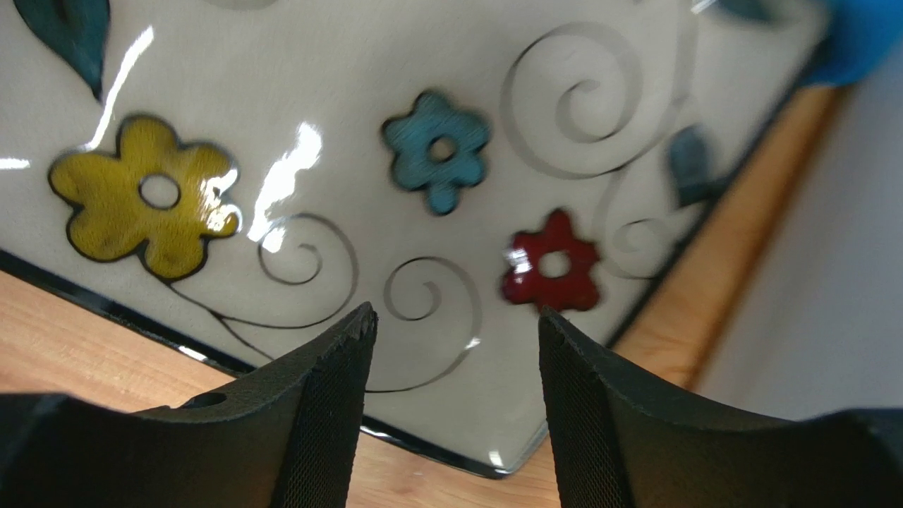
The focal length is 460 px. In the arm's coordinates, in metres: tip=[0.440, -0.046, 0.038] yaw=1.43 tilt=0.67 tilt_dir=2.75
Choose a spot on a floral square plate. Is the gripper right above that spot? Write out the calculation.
Floral square plate: at (318, 106)
Spot straight below the gripper: (448, 304)
Error right in the image ≈ -0.041 m
Error up in the image ≈ 0.066 m
Image right, in the arm's axes = (cos(yaw), sin(yaw)) = (cos(1.43), sin(1.43)) = (0.140, 0.990)
Image up, in the arm's axes = (-sin(yaw), cos(yaw)) = (-0.990, 0.140)
Move = error right · image right + error up · image up = -0.041 · (0.140, 0.990) + 0.066 · (-0.990, 0.140) = (-0.071, -0.031) m
New position = tip + move = (0.440, -0.046) + (-0.071, -0.031) = (0.369, -0.077) m
Length of the move = √((-0.071)² + (-0.031)²) = 0.077 m
Lined up (within 0.02 m)? 0.077 ≥ 0.02, so no
